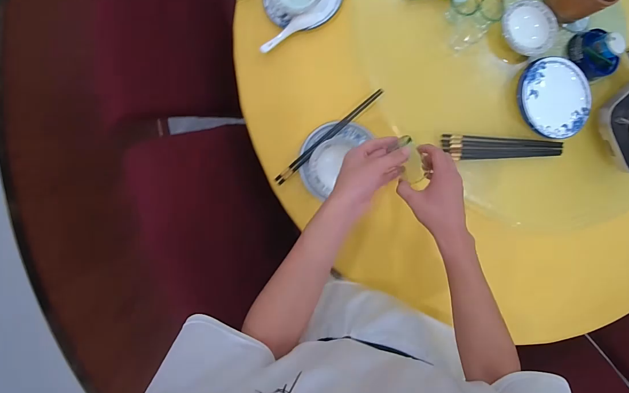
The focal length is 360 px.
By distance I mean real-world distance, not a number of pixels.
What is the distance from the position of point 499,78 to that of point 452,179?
28.4cm

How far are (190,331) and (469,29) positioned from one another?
661mm

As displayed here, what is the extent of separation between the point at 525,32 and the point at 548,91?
0.411ft

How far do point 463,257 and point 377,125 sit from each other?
30.9cm

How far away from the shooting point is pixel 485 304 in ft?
1.369

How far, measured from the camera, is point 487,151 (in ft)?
2.003

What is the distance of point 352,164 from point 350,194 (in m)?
0.051

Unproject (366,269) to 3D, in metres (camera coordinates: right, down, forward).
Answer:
(0.102, 0.150, 0.710)

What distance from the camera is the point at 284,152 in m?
0.681

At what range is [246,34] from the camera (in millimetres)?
662

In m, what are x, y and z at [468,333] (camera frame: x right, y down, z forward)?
(0.198, 0.191, 0.420)

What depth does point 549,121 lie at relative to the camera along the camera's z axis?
556 mm

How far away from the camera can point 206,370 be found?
1.035 ft

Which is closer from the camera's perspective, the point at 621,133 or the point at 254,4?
the point at 621,133

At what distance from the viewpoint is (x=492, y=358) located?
15.35 inches

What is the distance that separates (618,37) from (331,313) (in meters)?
0.731

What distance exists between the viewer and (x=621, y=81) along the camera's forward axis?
0.533 m

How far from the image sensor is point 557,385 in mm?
329

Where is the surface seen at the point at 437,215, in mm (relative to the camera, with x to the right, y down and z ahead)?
(166, 27, 461)
